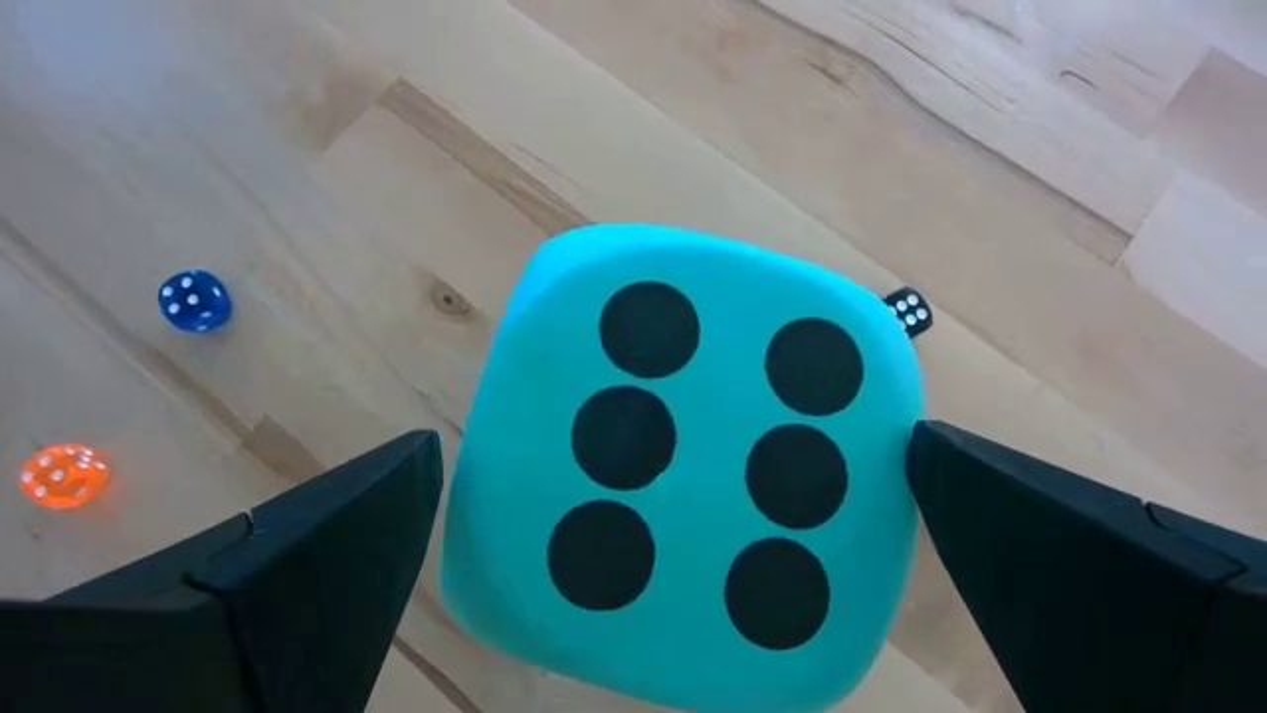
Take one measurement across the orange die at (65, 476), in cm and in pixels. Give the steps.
Actual size ≈ 1.8 cm
Edges: (65, 444), (65, 508)
Size in pixels = 508 − 444 = 64 px
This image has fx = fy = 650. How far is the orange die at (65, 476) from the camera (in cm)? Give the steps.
Distance from the camera = focal length × actual size ÷ size in pixels = 650 × 1.8 ÷ 64 = 18.3 cm
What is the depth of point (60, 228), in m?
0.208
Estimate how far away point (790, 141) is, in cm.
20.7
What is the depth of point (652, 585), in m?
0.102
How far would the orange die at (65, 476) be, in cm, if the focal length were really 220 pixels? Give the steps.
Distance from the camera = focal length × actual size ÷ size in pixels = 220 × 1.8 ÷ 64 = 6.2 cm
